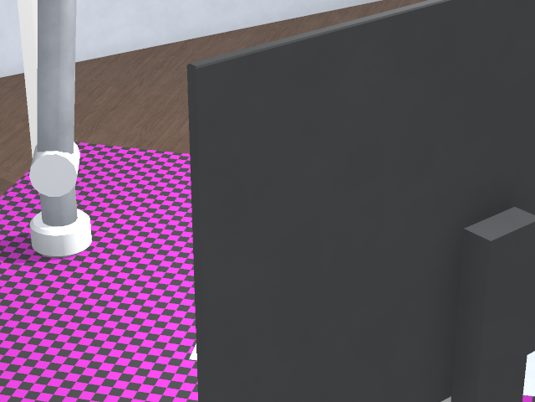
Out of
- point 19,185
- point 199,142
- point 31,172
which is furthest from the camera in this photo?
point 19,185

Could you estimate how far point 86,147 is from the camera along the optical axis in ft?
5.572

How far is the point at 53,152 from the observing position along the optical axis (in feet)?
4.454

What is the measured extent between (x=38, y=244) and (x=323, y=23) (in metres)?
2.988

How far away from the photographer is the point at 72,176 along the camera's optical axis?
136.7 centimetres

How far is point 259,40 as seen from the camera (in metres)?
4.104

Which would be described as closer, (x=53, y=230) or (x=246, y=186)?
(x=246, y=186)

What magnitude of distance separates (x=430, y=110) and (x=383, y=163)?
49 millimetres

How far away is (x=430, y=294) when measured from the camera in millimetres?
861

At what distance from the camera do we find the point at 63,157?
1.356 m

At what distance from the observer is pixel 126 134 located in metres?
3.367

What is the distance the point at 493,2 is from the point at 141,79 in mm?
3029

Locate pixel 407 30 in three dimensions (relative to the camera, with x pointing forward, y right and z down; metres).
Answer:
(0.753, 0.087, -0.106)

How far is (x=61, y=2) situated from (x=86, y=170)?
1.250 ft

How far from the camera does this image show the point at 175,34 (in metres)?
4.082

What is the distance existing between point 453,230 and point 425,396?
13.3cm

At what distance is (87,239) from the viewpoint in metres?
1.418

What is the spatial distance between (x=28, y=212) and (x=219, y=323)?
0.830 metres

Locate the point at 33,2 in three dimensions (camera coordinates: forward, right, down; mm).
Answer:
(2724, -525, -445)

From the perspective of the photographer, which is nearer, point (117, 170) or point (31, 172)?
point (31, 172)

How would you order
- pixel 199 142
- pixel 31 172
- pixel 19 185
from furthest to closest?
pixel 19 185 → pixel 31 172 → pixel 199 142

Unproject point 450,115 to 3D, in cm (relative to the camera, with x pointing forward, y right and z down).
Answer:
(80.8, 12.2, -5.7)

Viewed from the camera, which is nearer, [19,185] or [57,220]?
[57,220]
